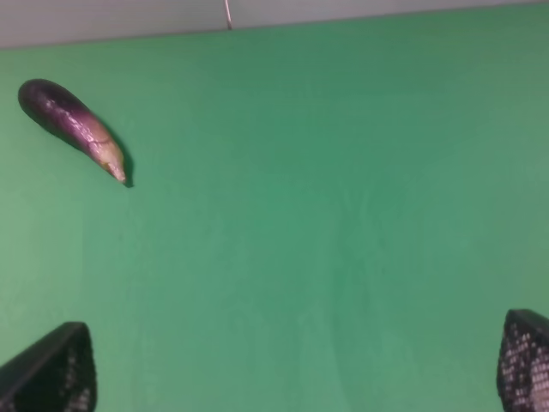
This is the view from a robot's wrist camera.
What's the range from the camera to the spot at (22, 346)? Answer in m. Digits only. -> 0.395
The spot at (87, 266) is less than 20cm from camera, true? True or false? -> false
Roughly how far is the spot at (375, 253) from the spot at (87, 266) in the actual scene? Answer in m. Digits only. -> 0.239
